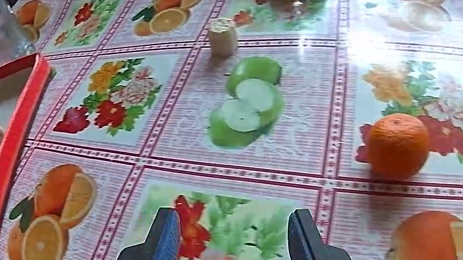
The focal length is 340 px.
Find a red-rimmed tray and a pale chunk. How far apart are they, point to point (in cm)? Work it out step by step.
Red-rimmed tray: pixel (20, 129), depth ≈ 26.8 cm
Pale chunk: pixel (223, 35), depth ≈ 26.1 cm
Offset in the image plane ≈ 19.7 cm
Depth offset = 26.8 - 26.1 = 0.7 cm
Straight-line distance = sqrt(offset in the image plane^2 + depth offset^2) = sqrt(19.7^2 + 0.7^2) = 19.7 cm
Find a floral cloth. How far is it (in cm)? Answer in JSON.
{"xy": [334, 79], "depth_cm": 23.4}
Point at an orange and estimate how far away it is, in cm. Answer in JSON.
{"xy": [399, 146], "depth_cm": 15.9}
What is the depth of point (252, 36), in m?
0.287
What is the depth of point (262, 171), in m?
0.201
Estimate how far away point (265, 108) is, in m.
0.233
